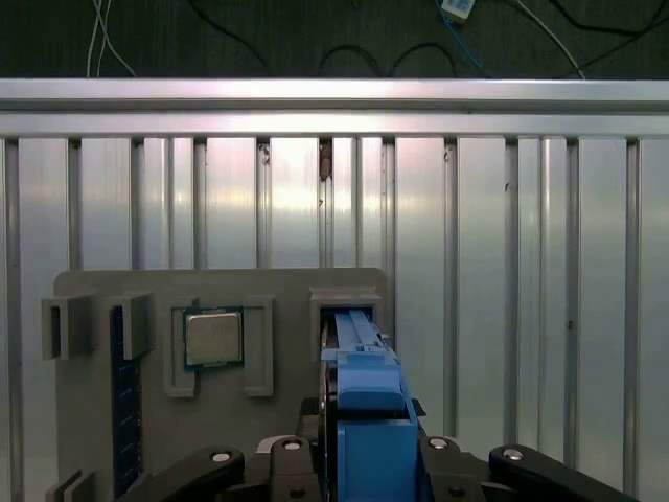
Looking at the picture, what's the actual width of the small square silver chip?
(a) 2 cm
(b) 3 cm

(b) 3 cm

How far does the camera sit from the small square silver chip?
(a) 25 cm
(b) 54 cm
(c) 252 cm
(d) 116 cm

(a) 25 cm

